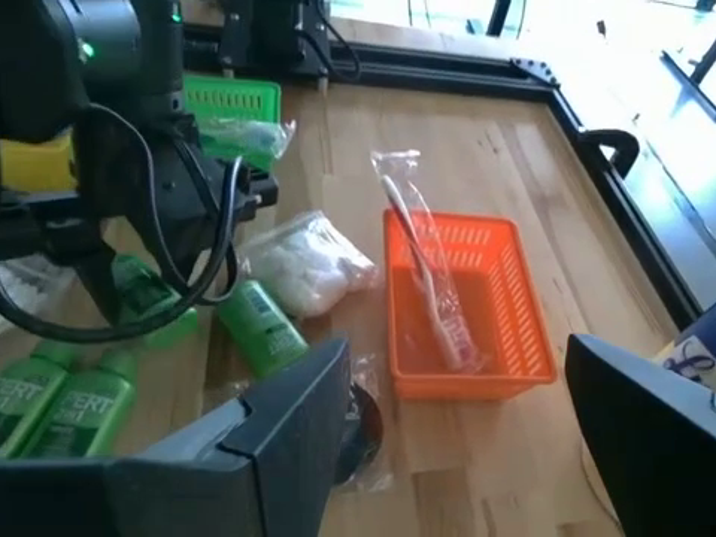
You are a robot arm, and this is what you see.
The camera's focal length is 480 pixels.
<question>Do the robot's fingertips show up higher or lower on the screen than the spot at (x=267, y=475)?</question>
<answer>higher</answer>
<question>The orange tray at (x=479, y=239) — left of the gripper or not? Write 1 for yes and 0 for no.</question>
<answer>0</answer>
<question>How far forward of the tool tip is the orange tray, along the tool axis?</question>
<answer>302 millimetres</answer>
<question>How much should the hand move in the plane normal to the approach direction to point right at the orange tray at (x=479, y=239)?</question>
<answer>right by 39 millimetres, then down by 67 millimetres</answer>
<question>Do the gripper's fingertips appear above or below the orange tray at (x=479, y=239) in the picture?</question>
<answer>below</answer>
